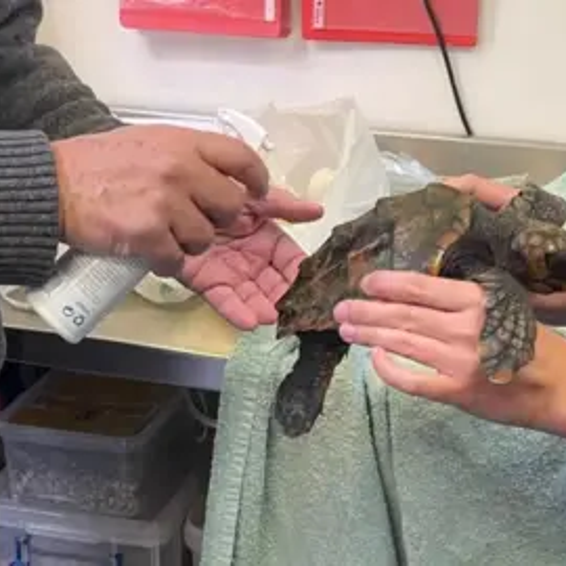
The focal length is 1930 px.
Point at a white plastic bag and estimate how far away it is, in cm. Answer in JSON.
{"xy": [323, 162], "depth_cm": 187.9}
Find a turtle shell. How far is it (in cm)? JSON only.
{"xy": [374, 250], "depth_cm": 134.4}
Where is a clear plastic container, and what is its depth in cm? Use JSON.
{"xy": [97, 445], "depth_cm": 189.6}
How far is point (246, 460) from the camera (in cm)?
155.5
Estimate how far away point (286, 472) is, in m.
1.560
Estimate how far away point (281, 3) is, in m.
1.967
